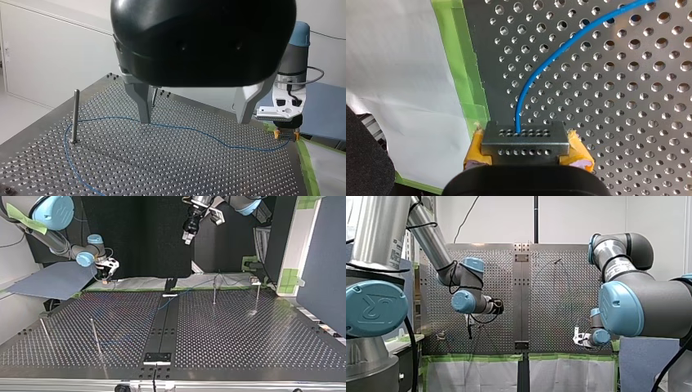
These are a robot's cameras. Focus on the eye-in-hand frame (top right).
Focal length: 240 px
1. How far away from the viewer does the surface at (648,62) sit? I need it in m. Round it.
roughly 0.21 m
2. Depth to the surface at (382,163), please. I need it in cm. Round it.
roughly 53 cm
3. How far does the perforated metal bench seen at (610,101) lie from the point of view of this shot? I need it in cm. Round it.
roughly 25 cm
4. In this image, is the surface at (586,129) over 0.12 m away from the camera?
yes
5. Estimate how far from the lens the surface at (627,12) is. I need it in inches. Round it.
roughly 8 in
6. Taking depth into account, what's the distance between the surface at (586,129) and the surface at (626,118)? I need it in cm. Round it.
roughly 4 cm
